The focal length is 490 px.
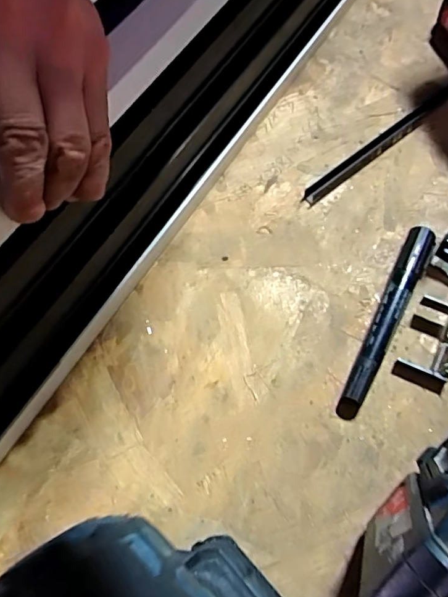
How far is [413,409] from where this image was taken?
0.304 metres

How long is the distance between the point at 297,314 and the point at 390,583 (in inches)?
7.73

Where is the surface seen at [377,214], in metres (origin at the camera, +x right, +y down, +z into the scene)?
(0.119, -0.064, 0.382)

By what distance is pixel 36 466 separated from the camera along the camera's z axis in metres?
0.298

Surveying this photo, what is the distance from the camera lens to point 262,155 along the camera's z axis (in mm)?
417

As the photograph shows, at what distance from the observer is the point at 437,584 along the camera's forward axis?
0.158 m

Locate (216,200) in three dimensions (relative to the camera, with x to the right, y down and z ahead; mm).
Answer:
(-5, -75, 393)

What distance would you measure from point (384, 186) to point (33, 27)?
0.285 m

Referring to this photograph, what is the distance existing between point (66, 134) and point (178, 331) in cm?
16.0

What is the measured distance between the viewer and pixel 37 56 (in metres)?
0.196

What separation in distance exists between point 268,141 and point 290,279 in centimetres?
13.5

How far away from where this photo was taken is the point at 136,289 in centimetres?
35.6

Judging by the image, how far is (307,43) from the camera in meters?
0.452

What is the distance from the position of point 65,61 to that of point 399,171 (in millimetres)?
286

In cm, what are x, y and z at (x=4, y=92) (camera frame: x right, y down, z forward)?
(-7.8, -7.3, 19.1)

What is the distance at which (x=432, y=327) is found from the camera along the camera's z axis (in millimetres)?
330

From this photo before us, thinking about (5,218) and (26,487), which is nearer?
(5,218)

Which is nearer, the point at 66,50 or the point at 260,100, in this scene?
the point at 66,50

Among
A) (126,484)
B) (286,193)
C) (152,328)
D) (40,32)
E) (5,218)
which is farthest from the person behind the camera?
(286,193)

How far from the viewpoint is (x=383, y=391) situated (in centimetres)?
31.1

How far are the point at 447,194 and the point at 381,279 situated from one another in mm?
99

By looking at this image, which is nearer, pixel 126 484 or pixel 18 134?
pixel 18 134

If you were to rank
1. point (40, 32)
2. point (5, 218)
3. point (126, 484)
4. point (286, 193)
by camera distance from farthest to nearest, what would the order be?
point (286, 193), point (126, 484), point (5, 218), point (40, 32)
